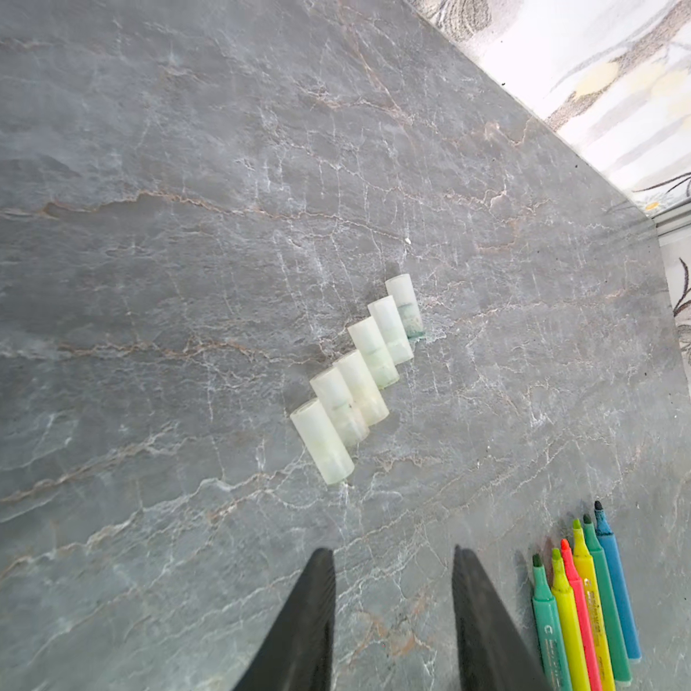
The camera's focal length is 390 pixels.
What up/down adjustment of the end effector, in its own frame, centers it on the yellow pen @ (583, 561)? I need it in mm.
Down 188mm.
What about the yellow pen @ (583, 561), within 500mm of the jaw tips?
Yes.
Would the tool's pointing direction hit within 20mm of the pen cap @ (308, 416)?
No.
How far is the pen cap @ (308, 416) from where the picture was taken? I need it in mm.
173mm.
